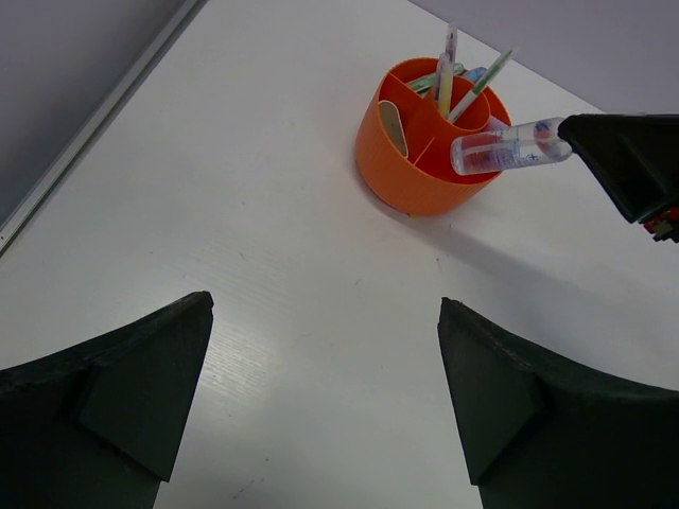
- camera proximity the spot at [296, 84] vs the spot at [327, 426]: spot at [327, 426]
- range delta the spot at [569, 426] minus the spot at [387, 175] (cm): -34.1
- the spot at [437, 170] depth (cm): 43.3
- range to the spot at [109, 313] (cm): 35.5
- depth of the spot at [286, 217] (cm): 42.8
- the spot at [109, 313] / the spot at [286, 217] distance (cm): 18.4
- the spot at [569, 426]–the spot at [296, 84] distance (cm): 48.7
